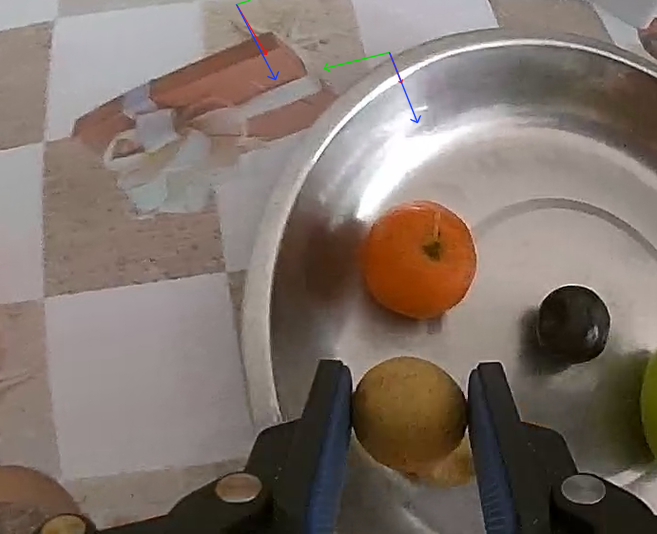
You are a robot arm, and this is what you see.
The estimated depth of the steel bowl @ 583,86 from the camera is 21.2 centimeters.
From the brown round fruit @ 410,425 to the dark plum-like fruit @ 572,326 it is 9.3 centimeters.
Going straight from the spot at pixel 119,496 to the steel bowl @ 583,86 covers 22.8 centimeters.
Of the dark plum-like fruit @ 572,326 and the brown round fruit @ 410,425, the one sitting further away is the dark plum-like fruit.
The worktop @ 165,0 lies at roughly 22.8 centimeters from the camera.
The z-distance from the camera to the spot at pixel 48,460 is 16.8 centimeters.
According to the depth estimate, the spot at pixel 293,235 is 17.2 centimeters from the camera.
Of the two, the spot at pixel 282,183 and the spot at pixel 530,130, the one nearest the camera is the spot at pixel 282,183.
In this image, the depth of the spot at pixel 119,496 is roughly 16.7 centimeters.
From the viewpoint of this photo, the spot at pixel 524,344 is 19.6 centimeters away.
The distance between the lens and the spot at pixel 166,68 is 21.7 centimeters.
